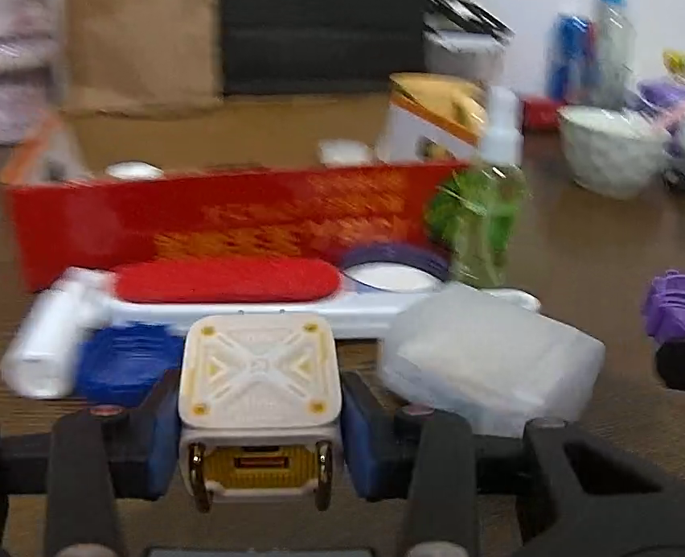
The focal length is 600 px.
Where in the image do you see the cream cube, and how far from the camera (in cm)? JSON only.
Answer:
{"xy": [260, 385], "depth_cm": 13.4}

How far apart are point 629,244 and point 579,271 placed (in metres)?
0.087

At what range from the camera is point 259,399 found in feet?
0.430

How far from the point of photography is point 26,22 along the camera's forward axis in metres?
0.604

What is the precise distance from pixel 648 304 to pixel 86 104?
2.306 feet

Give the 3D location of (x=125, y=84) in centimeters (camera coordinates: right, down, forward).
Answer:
(-27.0, -24.5, 69.5)

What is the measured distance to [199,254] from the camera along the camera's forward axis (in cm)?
35.4

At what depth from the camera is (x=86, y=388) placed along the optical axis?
0.246 meters

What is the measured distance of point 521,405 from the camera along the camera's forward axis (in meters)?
0.220

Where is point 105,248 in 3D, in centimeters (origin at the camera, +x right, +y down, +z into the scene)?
(-13.9, -1.7, 33.4)

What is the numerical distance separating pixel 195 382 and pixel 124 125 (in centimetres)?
44.9

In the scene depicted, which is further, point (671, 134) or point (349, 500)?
point (671, 134)

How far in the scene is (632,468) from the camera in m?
0.084

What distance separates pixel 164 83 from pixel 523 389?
0.623 m

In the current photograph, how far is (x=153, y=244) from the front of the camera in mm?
342

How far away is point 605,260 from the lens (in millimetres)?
425

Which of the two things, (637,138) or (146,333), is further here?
(637,138)

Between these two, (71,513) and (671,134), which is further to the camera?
(671,134)
